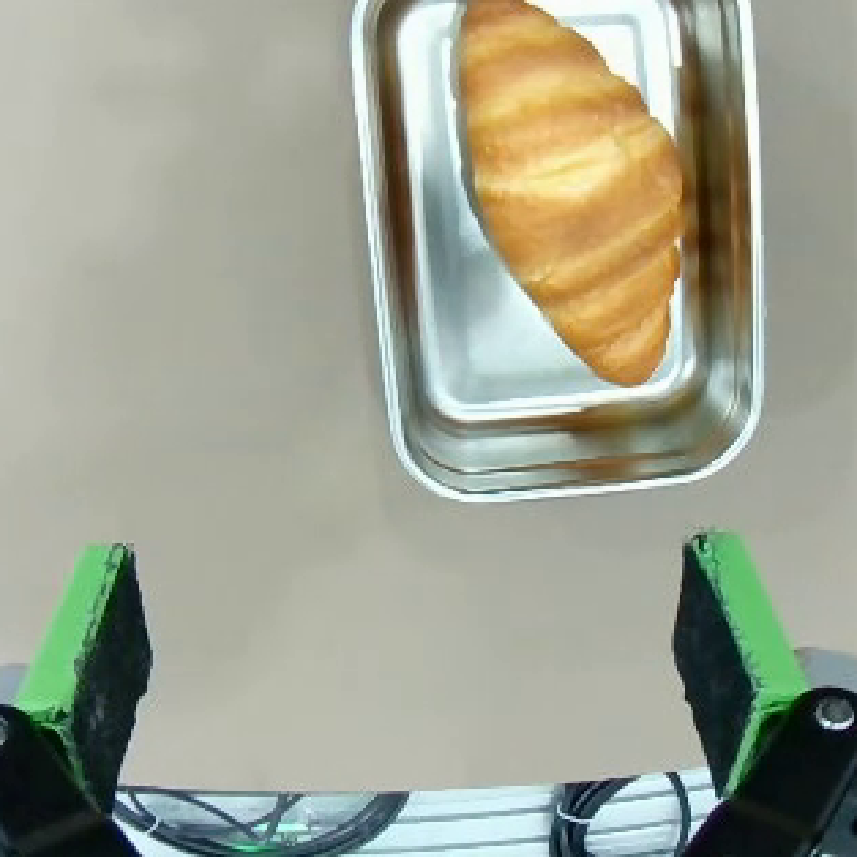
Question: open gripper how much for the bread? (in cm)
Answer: approximately 6.9 centimetres

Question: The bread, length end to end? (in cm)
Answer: approximately 12.2 centimetres

